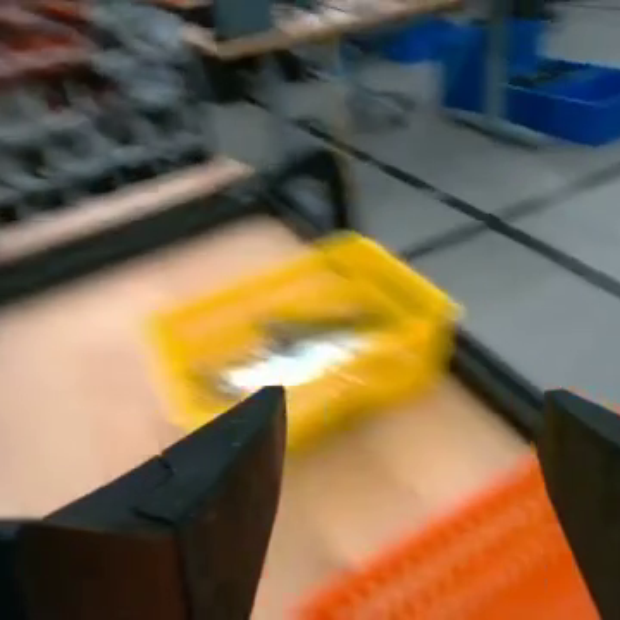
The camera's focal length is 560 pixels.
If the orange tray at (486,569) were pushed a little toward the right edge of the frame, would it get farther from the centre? Yes.
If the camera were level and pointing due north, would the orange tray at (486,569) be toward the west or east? East.
